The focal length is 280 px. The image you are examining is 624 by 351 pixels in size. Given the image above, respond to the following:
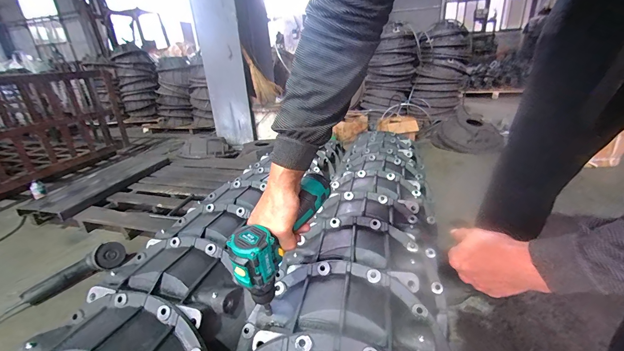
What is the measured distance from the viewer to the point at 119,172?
1585 millimetres

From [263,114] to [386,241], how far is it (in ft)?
5.213

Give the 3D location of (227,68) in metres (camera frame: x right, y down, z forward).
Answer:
(-0.567, -0.713, 1.903)

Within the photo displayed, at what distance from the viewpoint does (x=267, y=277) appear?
16.31 inches

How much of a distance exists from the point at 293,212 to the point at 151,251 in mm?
465

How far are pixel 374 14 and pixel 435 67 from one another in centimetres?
242.3

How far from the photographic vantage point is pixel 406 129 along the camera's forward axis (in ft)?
6.971

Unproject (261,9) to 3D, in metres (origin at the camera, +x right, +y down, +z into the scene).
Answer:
(-0.360, -1.180, 2.026)

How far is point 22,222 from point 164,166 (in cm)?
66.1

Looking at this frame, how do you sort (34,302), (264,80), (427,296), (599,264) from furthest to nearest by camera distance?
1. (264,80)
2. (34,302)
3. (427,296)
4. (599,264)

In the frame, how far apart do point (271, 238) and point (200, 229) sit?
0.390 metres

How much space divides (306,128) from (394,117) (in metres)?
1.995

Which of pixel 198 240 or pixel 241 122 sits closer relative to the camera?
pixel 198 240

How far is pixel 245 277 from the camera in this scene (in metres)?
0.397

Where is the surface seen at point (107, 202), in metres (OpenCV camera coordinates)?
(-0.977, 0.128, 1.356)

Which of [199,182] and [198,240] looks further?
[199,182]

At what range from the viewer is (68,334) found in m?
0.480

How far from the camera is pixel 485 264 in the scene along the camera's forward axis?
0.368 meters

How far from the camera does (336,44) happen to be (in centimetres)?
35.7

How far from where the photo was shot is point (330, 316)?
47.1cm

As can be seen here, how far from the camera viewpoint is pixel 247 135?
2162 millimetres

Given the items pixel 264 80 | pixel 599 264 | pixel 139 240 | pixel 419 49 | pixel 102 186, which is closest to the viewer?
pixel 599 264

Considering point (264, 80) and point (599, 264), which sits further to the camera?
point (264, 80)
